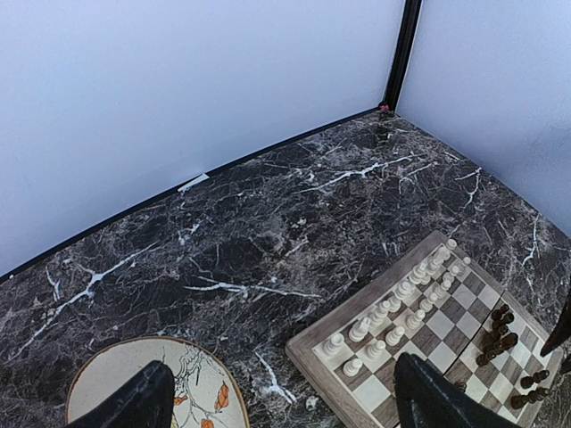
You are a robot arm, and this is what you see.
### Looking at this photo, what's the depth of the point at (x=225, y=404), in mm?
262mm.

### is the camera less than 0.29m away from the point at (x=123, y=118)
No.

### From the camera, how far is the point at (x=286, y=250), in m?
0.420m.

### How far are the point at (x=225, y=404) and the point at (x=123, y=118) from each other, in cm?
38.9cm.

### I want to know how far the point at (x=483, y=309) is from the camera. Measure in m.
0.326m.

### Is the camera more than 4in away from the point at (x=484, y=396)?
Yes.

